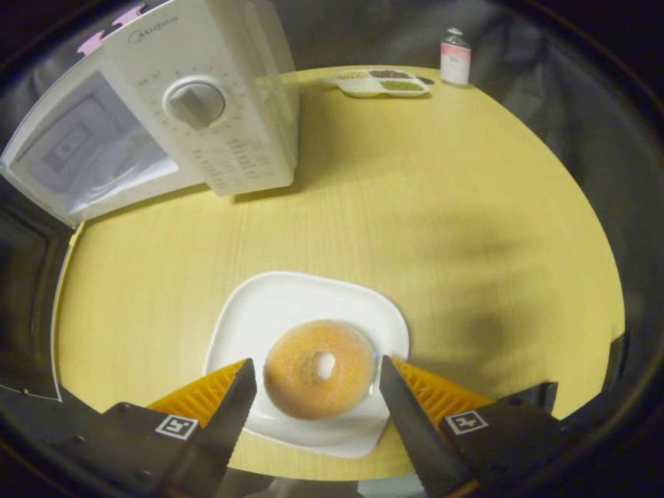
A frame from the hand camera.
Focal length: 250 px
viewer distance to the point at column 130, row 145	25.5 cm
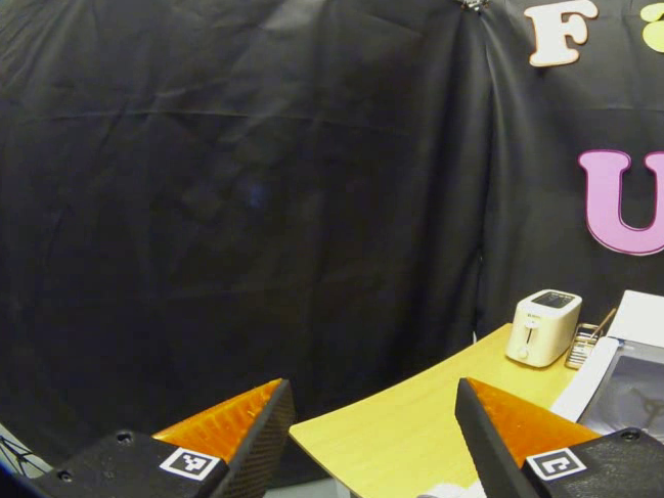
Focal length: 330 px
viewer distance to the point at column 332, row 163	68.7 cm
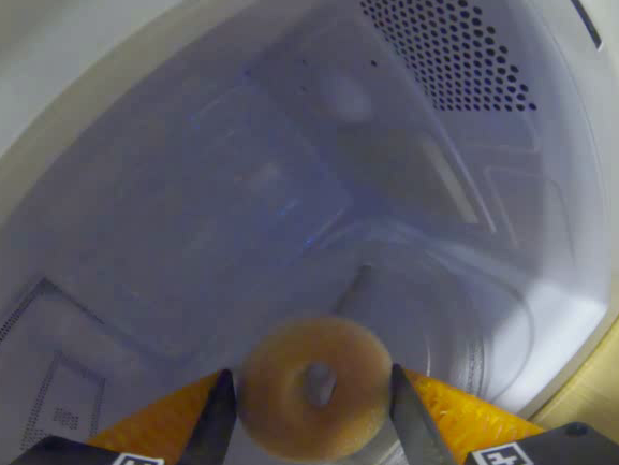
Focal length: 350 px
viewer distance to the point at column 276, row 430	10.8 cm
